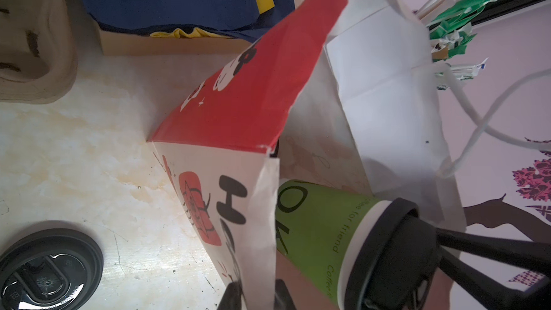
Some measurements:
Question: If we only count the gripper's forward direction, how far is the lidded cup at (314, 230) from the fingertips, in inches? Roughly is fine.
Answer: That'd be 2 inches.

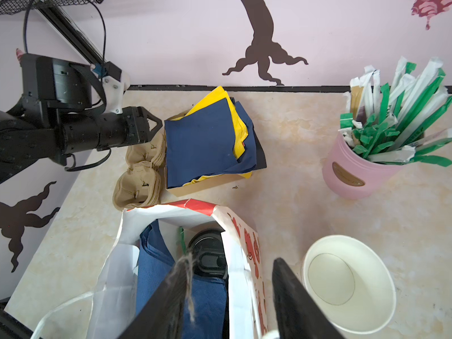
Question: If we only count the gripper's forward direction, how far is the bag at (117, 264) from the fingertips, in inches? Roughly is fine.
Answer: That'd be 3 inches.

